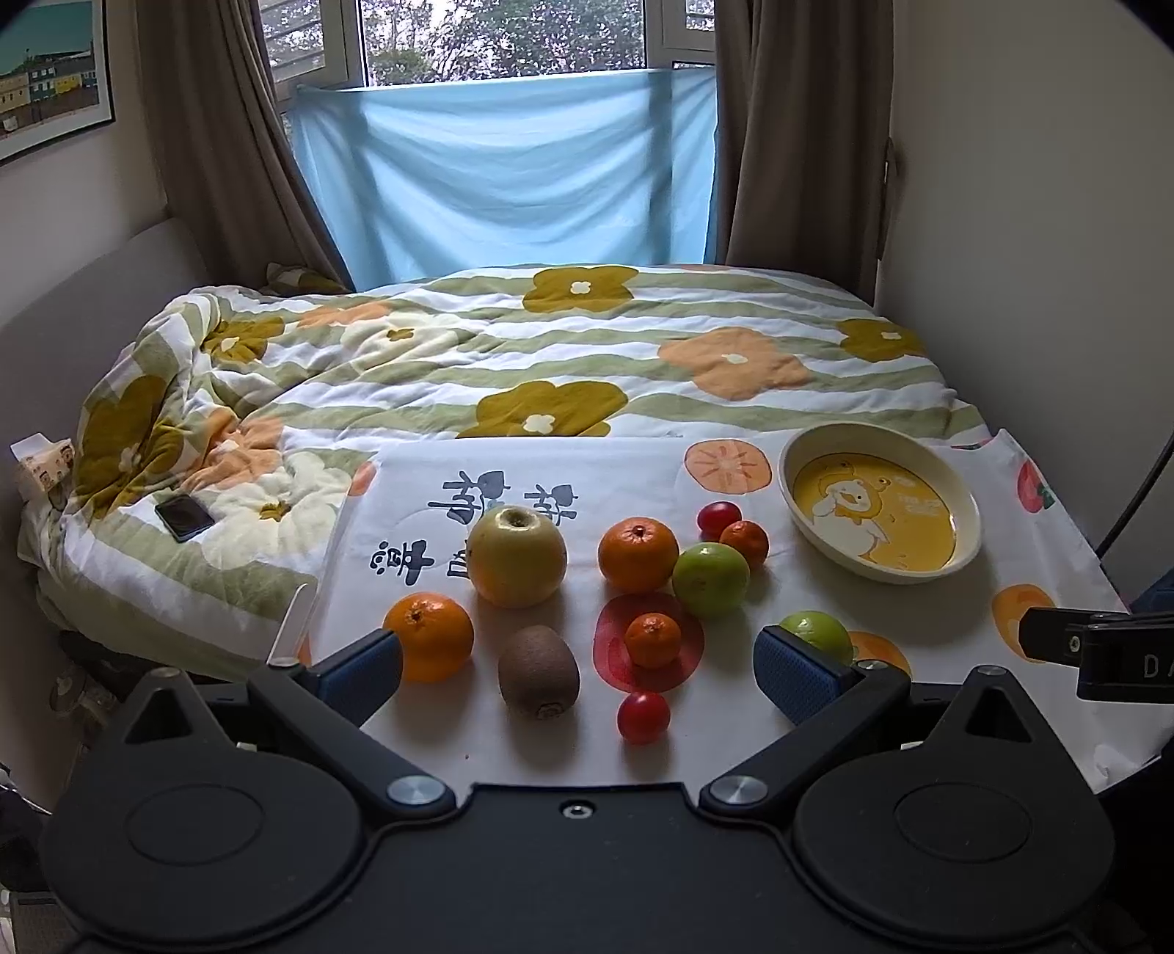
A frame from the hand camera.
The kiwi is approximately 5.0 cm in width.
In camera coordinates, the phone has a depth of 75.8 cm.
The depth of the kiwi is 32.0 cm.
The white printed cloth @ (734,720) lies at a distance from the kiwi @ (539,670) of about 12.9 cm.
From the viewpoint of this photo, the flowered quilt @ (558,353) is 106.1 cm away.
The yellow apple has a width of 7.2 cm.
